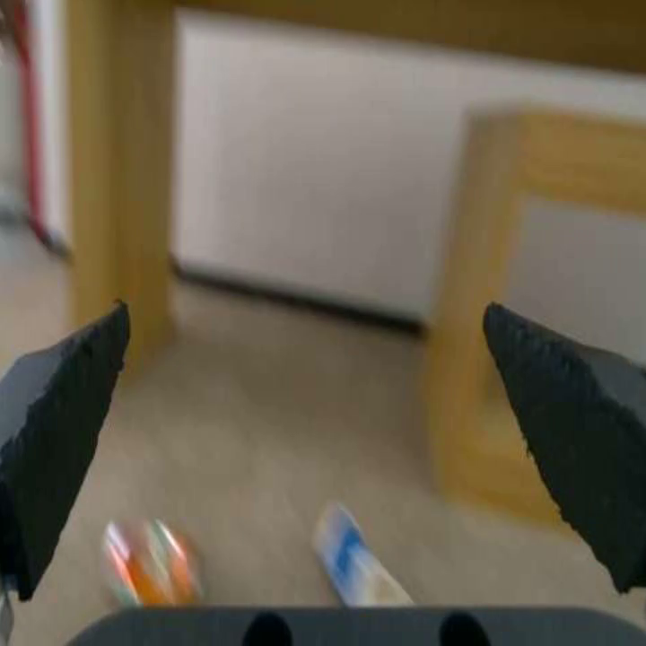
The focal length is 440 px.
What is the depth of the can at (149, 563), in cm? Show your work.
Physical size ≈ 10.7 cm
Edge pixels: (106, 565), (197, 561)
Size in pixels = √((197 - 106)² + (565 - 561)²) = 91 px
Distance = focal length · physical size / size in pixels = 440 · 10.7 / 91 = 51.7 cm
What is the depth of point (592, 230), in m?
1.108
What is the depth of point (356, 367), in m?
1.061
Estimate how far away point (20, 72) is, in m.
1.521
